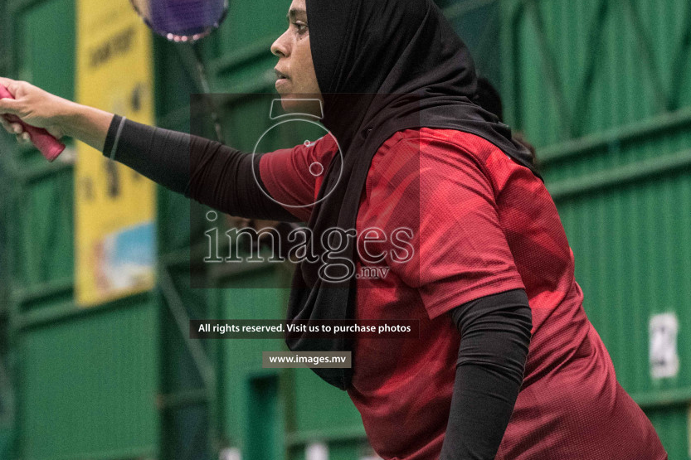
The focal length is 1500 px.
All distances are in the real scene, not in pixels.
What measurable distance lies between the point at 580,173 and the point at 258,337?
818cm

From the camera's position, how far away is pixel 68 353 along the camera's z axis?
57.7 ft

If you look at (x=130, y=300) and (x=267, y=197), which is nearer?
(x=267, y=197)

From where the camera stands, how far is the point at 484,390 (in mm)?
2211

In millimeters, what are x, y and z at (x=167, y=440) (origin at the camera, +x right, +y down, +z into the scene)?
(-1847, 2182, 15470)

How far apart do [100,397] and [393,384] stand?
14.7 m

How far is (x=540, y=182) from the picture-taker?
8.29 feet

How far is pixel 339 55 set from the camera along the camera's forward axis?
252 cm

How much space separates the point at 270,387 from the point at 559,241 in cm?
1167

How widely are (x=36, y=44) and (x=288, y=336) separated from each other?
16.7m

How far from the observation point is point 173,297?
1554 cm

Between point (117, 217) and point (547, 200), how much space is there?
13968mm

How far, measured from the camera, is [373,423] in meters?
2.47

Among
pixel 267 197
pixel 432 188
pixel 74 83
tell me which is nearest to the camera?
pixel 432 188

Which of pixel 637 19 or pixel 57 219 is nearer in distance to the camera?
pixel 637 19

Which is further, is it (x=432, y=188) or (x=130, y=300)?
(x=130, y=300)

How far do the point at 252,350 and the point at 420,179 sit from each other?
10507 millimetres

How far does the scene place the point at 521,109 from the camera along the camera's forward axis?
1135 centimetres

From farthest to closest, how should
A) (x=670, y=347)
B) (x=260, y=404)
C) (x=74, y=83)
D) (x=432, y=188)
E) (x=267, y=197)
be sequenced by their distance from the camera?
(x=74, y=83)
(x=260, y=404)
(x=670, y=347)
(x=267, y=197)
(x=432, y=188)

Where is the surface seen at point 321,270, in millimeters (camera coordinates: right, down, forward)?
(-41, 69, 2556)

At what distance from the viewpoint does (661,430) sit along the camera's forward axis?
32.6 ft

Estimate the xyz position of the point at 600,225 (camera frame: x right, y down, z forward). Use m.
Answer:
(1.78, -0.03, 10.51)

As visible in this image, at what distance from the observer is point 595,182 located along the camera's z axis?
34.5 feet
